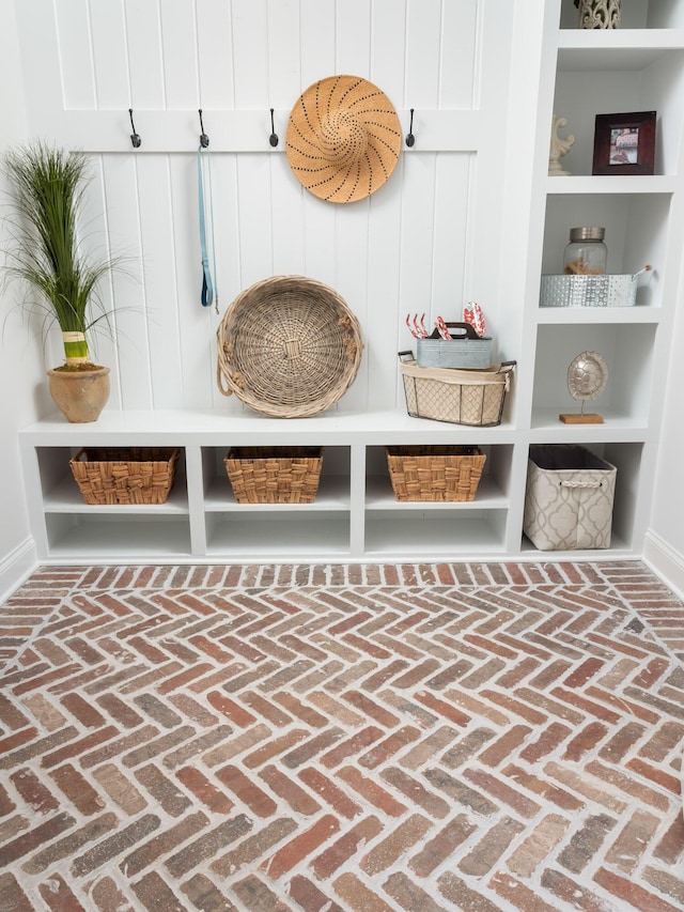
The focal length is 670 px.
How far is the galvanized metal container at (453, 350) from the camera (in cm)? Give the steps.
Opposite edges: (416, 345), (493, 345)
True span ≈ 32.1 cm
Span in pixels = 493 - 416 = 77 px
Depth = focal length × true span / span in pixels = 670 × 32.1 / 77 = 279.3 cm
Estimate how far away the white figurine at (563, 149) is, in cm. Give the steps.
Opposite edges: (563, 117), (558, 176)
True span ≈ 23.2 cm
Span in pixels = √((563 - 558)² + (176 - 117)²) = 59 px
Depth = focal length × true span / span in pixels = 670 × 23.2 / 59 = 263.5 cm
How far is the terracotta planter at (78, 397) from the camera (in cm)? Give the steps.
Opposite edges: (49, 389), (110, 389)
True span ≈ 25.0 cm
Span in pixels = 110 - 49 = 61 px
Depth = focal length × true span / span in pixels = 670 × 25.0 / 61 = 274.6 cm
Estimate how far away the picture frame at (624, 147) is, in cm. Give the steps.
Opposite edges: (624, 113), (624, 175)
True span ≈ 24.3 cm
Span in pixels = 175 - 113 = 62 px
Depth = focal length × true span / span in pixels = 670 × 24.3 / 62 = 262.6 cm
